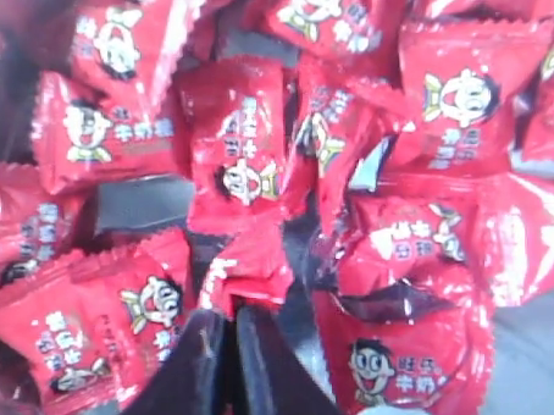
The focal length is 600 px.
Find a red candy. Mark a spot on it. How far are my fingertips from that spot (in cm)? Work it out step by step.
Where the fingertips would meet: pixel (231, 351), depth ≈ 12.0 cm
Red candy: pixel (88, 138), depth ≈ 14.1 cm
Ahead = object depth - fingertip depth = 14.1 - 12.0 = 2.1 cm
Right of the fingertips ≈ -3.4 cm
Down from the fingertips ≈ -4.4 cm
Total distance = √(ahead² + right² + down²) = √(2.1² + (-3.4)² + (-4.4)²) = 5.9 cm
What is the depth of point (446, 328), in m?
0.144
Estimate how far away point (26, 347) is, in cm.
15.1
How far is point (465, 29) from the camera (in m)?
0.136
